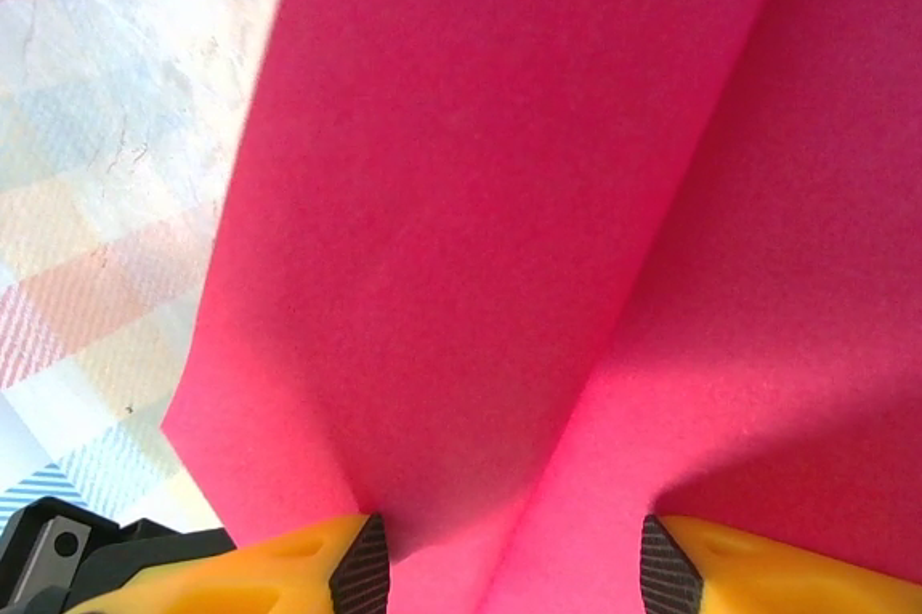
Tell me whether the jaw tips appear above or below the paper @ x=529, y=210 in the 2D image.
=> below
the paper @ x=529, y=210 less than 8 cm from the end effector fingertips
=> yes
